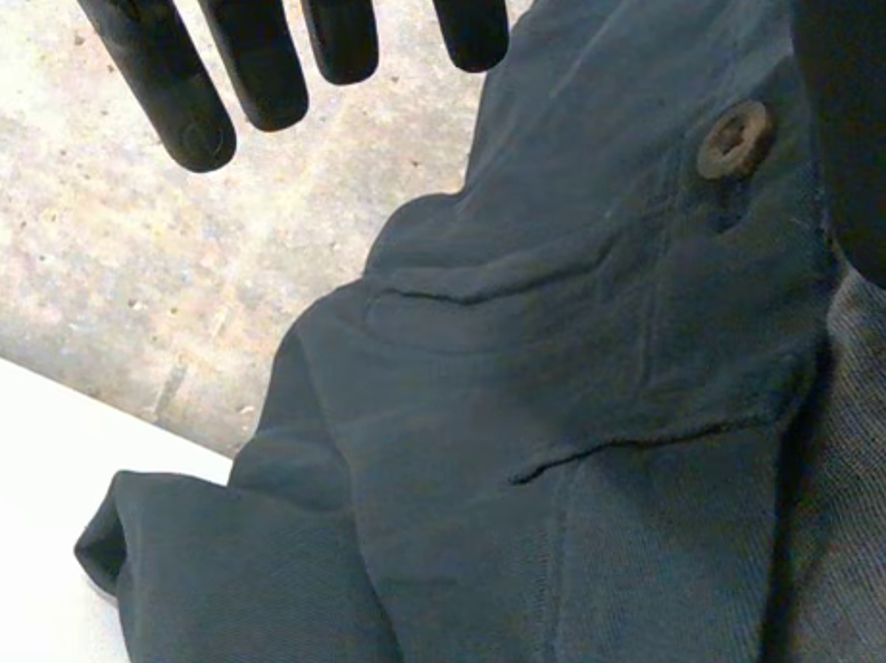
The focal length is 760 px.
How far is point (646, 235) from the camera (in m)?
0.168
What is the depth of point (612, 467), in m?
0.123
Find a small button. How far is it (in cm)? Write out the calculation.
Position in the image: (738, 137)
Endpoints: (713, 180), (763, 104)
Apparent span = √((763 - 713)² + (180 - 104)²) = 91 px
True span ≈ 1.8 cm
Depth = focal length · true span / apparent span = 760 · 1.8 / 91 = 15.0 cm
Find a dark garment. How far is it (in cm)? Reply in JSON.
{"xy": [564, 467], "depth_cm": 13.1}
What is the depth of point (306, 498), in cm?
20.1
